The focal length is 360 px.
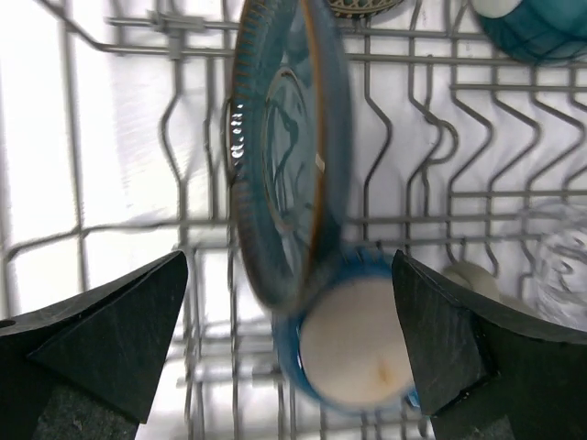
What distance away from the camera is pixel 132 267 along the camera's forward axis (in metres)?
0.22

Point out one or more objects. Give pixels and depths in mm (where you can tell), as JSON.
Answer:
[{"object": "dark teal plate", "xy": [285, 165]}, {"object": "blue cup", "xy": [358, 348], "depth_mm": 167}]

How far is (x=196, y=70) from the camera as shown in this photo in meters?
0.21

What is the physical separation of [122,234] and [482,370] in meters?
0.21

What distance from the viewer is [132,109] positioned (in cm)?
21.3

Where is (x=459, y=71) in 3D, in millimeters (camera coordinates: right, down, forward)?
(104, -96, 235)

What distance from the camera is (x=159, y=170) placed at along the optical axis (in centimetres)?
21.8

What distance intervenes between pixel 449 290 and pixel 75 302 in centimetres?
10.1

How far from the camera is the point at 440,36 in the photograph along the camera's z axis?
0.745 ft

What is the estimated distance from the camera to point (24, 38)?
20.2 cm

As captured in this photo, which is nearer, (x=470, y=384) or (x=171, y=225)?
(x=470, y=384)

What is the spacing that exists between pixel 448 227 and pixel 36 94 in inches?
10.49

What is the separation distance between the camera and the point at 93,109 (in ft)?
0.69

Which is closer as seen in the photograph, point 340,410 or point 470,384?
point 470,384

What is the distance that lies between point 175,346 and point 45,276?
0.09m

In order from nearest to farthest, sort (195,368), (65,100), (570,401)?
(570,401) → (65,100) → (195,368)

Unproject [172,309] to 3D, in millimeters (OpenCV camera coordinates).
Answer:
(-48, 34, 135)

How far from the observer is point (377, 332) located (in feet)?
0.55
